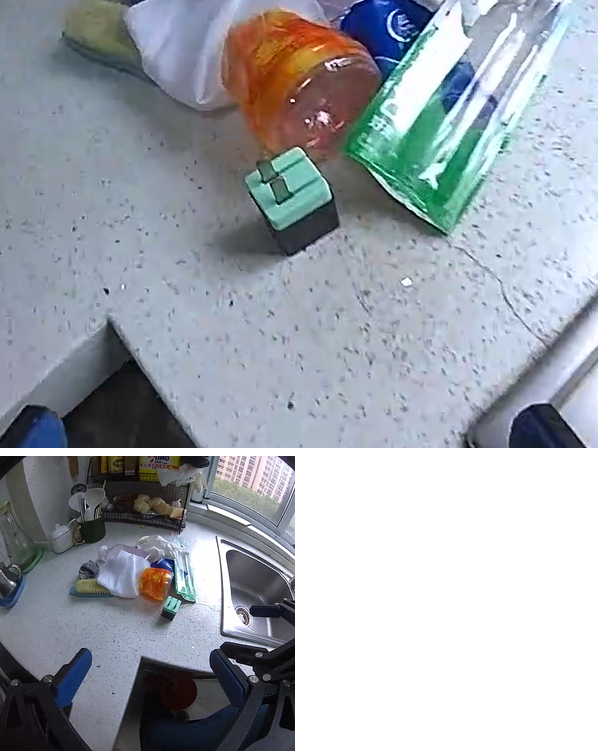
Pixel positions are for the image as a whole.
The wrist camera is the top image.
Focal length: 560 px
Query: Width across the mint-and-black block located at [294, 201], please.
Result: 0.029 meters
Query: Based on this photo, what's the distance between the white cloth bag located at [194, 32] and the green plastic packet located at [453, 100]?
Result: 0.132 meters
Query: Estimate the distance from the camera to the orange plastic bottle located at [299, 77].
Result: 0.219 meters
